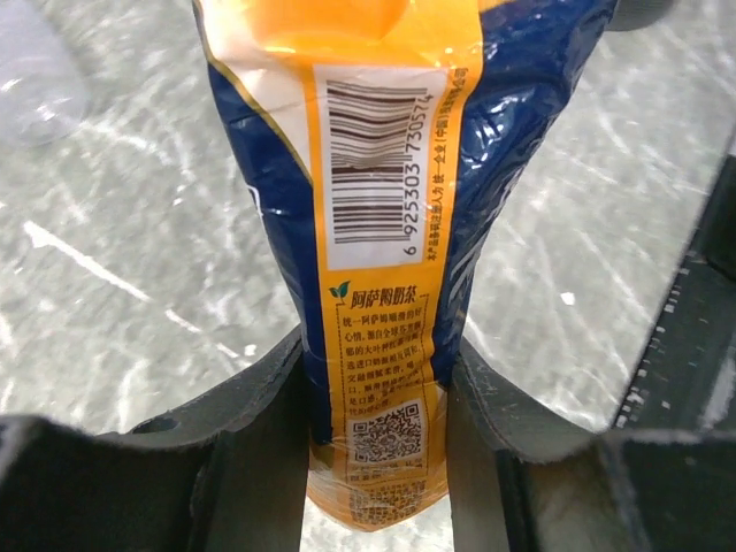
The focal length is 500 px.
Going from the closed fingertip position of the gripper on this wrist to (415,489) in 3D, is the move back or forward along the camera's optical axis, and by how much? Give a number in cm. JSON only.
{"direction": "back", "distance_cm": 1.9}

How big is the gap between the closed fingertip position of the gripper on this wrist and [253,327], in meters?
0.222

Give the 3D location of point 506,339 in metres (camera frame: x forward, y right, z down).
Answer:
(0.370, 0.106, 0.048)

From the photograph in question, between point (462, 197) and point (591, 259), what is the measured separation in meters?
0.355

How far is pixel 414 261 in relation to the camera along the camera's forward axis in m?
0.088

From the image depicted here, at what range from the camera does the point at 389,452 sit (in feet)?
0.386

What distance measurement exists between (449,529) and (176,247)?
0.273m

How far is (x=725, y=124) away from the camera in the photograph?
17.64 inches

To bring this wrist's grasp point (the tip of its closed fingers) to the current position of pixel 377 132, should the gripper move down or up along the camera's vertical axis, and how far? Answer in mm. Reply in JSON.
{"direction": "up", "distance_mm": 40}

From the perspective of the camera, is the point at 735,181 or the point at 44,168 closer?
the point at 44,168

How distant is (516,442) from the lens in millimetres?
68

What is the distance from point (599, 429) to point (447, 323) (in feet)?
1.053

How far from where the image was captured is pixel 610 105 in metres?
0.438

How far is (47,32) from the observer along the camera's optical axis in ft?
1.301

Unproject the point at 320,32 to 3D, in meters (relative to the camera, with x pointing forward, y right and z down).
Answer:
(0.067, -0.006, -0.032)

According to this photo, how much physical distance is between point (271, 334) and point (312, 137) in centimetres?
29.3

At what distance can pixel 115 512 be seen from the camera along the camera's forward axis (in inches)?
1.90

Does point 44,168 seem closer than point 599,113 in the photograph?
Yes

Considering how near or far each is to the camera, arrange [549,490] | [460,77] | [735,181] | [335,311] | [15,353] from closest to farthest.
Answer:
1. [549,490]
2. [460,77]
3. [335,311]
4. [15,353]
5. [735,181]

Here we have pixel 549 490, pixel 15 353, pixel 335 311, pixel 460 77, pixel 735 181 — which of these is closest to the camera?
pixel 549 490

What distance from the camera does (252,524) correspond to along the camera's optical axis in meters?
0.080

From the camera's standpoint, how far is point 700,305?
39.1 centimetres

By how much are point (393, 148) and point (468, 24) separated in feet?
0.066

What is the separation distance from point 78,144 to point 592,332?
0.412 m

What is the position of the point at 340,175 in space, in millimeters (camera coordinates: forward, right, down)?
(77, -4, -16)

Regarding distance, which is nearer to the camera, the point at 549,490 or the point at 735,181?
the point at 549,490

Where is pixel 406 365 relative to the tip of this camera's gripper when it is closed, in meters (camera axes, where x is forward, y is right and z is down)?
(-0.046, 0.003, 0.000)
